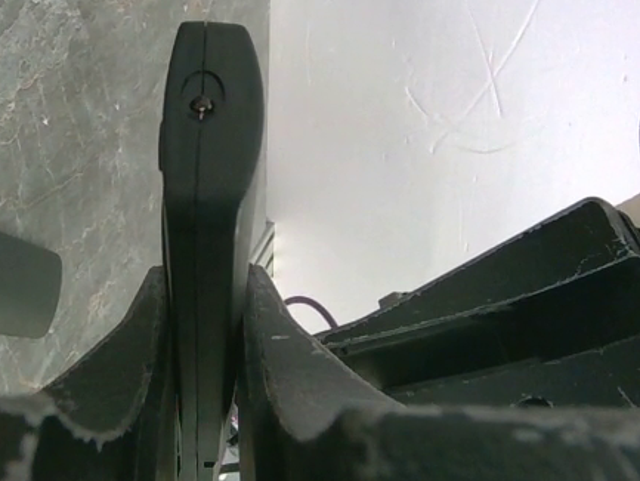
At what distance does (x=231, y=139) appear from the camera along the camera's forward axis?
8.4 cm

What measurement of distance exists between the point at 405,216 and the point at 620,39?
28.3 centimetres

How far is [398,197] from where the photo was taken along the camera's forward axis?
77.1 centimetres

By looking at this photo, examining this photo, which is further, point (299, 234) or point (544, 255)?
point (299, 234)

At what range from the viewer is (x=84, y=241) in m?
0.30

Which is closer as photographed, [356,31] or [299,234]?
[356,31]

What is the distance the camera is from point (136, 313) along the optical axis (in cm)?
10.8

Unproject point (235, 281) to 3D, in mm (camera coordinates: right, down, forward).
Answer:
(-13, 6, 95)

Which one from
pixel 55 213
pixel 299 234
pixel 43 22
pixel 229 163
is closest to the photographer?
pixel 229 163

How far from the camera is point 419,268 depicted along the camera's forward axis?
2.627 ft

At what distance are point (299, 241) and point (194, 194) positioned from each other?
0.73 metres

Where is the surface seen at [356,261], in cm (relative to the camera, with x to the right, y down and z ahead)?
(4.2, 2.4, 80.9)

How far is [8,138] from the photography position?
230 mm

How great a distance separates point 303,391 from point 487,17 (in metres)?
0.68

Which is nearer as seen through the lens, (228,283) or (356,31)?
(228,283)

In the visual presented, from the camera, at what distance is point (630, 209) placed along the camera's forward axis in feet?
0.70

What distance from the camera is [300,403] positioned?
7.6 cm

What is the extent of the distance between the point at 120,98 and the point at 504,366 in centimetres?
23.6

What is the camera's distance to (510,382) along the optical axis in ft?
0.61

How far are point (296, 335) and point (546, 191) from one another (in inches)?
27.33

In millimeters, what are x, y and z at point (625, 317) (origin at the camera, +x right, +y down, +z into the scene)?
(85, 21, 198)

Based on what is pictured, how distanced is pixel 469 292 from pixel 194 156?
13.4cm

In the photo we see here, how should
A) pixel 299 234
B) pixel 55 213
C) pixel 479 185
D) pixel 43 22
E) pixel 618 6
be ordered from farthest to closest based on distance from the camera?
pixel 299 234, pixel 479 185, pixel 618 6, pixel 55 213, pixel 43 22
